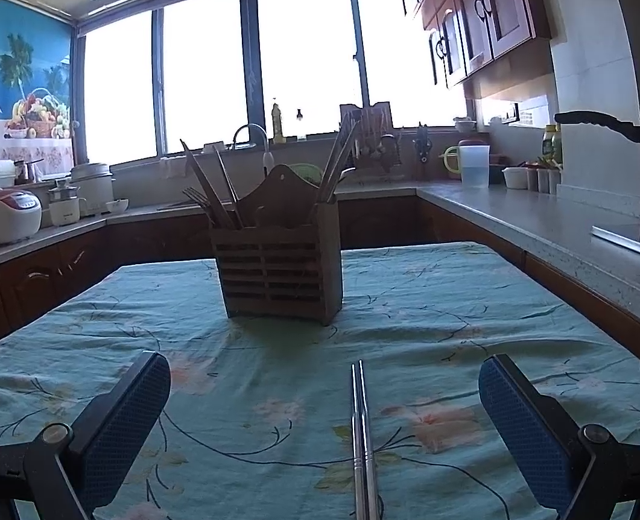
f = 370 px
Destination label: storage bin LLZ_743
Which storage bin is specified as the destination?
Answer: Storage bin LLZ_743
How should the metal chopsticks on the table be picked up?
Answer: Close the gripper gently across both chopsticks near their middle, keeping them together as they are lifted.
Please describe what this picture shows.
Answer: The picture shows a kitchen with a table covered by a floral cloth, on which a utensil holder and a pair of metal chopsticks rest between two gripper fingers, with counters, cabinets and bright windows behind.
does the slatted wooden utensil holder @ (278,271) exceed 8 inches in distance from the camera
Return JSON.
Answer: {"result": true}
